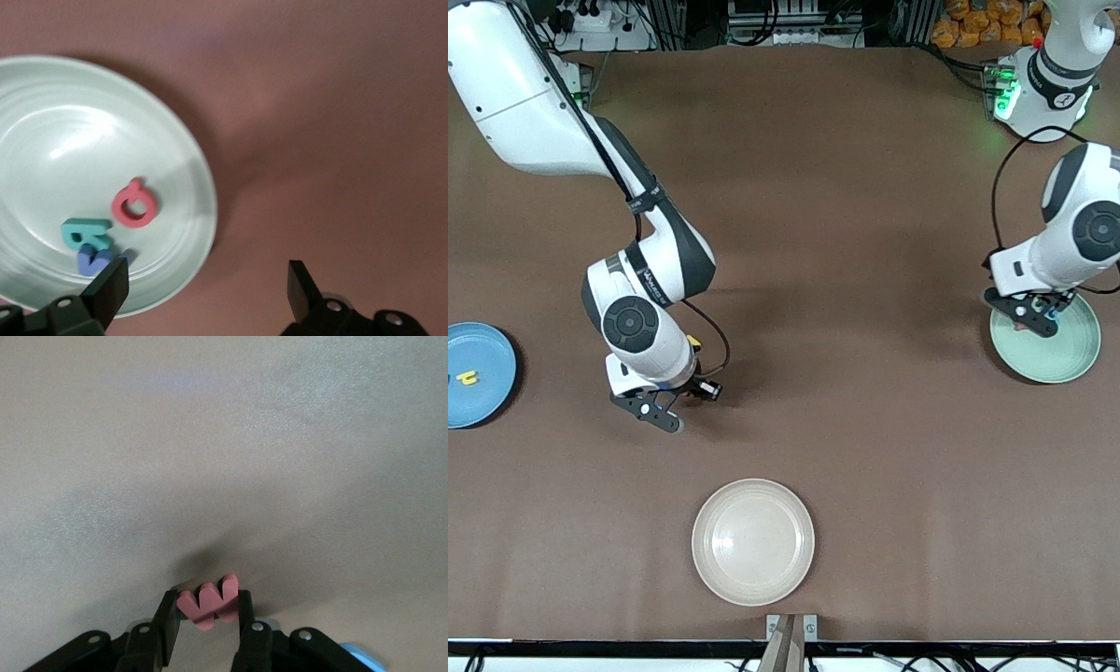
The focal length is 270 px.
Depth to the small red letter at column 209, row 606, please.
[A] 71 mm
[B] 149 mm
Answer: [B] 149 mm
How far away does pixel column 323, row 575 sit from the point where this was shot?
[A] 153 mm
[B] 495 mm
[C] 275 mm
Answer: [A] 153 mm
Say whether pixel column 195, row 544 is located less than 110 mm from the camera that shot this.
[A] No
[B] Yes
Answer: [A] No
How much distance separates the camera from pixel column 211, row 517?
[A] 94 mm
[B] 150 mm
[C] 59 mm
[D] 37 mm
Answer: [B] 150 mm
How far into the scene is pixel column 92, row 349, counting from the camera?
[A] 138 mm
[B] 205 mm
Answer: [A] 138 mm
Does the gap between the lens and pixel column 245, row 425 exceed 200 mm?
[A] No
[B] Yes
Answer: [A] No
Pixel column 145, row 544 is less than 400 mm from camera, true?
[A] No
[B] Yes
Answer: [B] Yes
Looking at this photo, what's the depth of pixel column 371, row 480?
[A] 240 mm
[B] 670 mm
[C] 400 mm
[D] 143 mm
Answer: [D] 143 mm
